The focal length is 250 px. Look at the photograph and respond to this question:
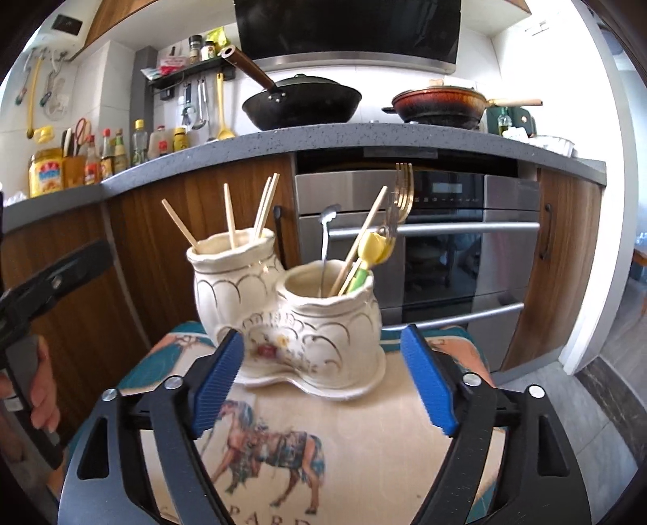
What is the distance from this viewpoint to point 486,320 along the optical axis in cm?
54.5

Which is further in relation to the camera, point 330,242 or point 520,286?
point 520,286

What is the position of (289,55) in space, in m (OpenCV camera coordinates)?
(-0.136, -0.832, 0.709)

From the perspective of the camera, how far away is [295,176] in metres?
0.422

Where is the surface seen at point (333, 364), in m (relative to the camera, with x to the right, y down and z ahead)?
(0.007, 0.076, 0.185)

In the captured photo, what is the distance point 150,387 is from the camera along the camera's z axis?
22.1cm

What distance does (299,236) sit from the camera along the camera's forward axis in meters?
0.461

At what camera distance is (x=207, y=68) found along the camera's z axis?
69.6 centimetres

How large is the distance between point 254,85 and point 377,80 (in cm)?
51.3

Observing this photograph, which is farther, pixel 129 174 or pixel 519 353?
pixel 519 353

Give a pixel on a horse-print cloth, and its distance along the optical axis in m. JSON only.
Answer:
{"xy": [324, 424], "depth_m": 0.191}

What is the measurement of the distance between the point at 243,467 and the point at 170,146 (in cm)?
106.5

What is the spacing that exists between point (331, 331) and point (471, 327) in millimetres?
541

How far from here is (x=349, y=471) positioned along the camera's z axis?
14.3 centimetres

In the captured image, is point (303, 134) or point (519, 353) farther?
point (519, 353)

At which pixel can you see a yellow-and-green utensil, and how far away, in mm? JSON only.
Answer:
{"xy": [370, 250], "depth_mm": 198}

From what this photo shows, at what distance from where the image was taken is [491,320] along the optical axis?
54.8cm

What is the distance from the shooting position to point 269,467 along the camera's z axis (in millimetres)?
149

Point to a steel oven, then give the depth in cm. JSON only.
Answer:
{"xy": [445, 242], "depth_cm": 47.1}

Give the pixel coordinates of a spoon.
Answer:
(326,242)

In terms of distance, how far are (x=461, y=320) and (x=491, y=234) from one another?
0.206 metres
